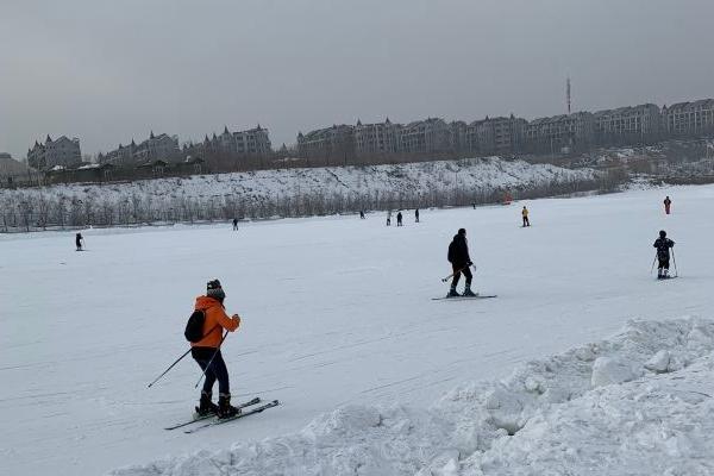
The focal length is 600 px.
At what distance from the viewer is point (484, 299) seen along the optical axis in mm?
13758

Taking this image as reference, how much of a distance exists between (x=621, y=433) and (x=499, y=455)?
0.94 m

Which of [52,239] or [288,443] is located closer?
[288,443]

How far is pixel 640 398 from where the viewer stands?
500 centimetres

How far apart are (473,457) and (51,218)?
263 ft

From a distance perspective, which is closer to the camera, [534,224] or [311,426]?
[311,426]

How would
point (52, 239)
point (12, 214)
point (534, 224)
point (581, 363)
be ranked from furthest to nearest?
point (12, 214)
point (52, 239)
point (534, 224)
point (581, 363)

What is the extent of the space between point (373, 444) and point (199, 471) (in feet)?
4.87

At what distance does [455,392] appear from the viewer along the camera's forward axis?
6609 millimetres

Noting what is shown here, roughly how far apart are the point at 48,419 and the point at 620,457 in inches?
243

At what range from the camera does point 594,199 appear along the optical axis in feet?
258

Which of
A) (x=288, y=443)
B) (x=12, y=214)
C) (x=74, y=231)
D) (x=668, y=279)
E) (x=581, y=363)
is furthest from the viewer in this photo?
(x=12, y=214)

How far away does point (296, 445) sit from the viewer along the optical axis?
5.32 metres

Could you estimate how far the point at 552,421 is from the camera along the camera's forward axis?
485 cm

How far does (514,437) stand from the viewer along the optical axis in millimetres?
4820

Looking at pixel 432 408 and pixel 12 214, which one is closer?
pixel 432 408

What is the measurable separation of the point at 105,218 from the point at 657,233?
2543 inches

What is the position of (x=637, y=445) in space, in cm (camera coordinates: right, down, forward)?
(204, 151, 438)

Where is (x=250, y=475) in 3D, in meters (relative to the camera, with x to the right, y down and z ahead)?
(-0.87, 1.94, 4.89)

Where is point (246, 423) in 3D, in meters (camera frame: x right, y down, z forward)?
(-1.22, 2.04, 6.63)

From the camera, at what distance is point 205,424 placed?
259 inches

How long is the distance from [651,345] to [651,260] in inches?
501

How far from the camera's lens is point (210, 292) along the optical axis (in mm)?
6629
